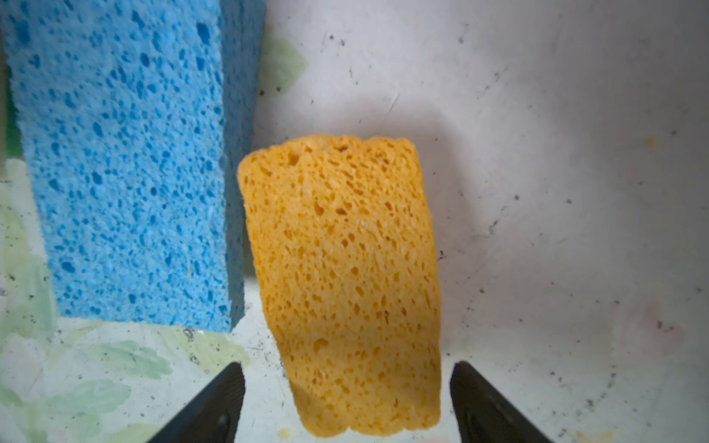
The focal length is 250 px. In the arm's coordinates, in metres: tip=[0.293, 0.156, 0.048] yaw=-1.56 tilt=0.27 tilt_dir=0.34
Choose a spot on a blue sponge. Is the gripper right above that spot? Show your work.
Blue sponge: at (134, 77)
Going straight down, the gripper lands at: (345, 367)
Error right in the picture ≈ -0.069 m
Error up in the picture ≈ 0.100 m
Picture right, in the arm's axes = (cos(yaw), sin(yaw)) = (cos(-1.56), sin(-1.56)) = (0.011, -1.000)
Picture up, in the arm's axes = (-sin(yaw), cos(yaw)) = (1.000, 0.011)
Move = error right × picture right + error up × picture up = -0.069 × (0.011, -1.000) + 0.100 × (1.000, 0.011) = (0.099, 0.070) m
Goal = tip + move = (0.293, 0.156) + (0.099, 0.070) = (0.392, 0.226) m
Length of the move = √(0.099² + 0.070²) = 0.121 m
Lined up (within 0.02 m)? 0.121 ≥ 0.02, so no
